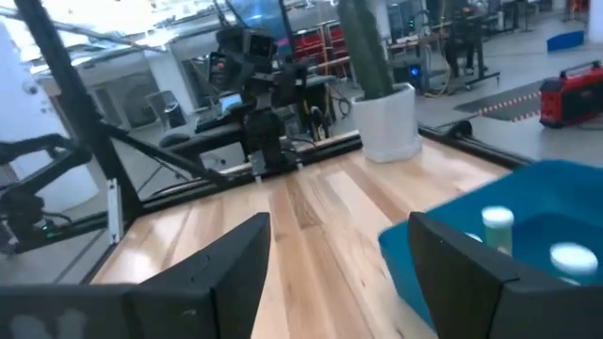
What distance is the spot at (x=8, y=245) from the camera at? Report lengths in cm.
The z-distance from the camera to the spot at (x=8, y=245) is 66.5 centimetres.
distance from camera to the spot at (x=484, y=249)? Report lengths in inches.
The camera is separated from the spot at (x=484, y=249) by 2.9 inches.
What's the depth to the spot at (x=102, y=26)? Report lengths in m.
Along the camera's viewing axis, the spot at (x=102, y=26) is 3.497 metres out.
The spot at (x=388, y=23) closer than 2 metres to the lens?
Nope.
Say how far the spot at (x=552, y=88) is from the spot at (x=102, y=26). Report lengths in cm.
Taking depth into account, the spot at (x=552, y=88) and the spot at (x=102, y=26) are 450.2 centimetres apart.
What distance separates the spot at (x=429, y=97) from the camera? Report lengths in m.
Along the camera's viewing axis, the spot at (x=429, y=97) is 3.736 metres out.
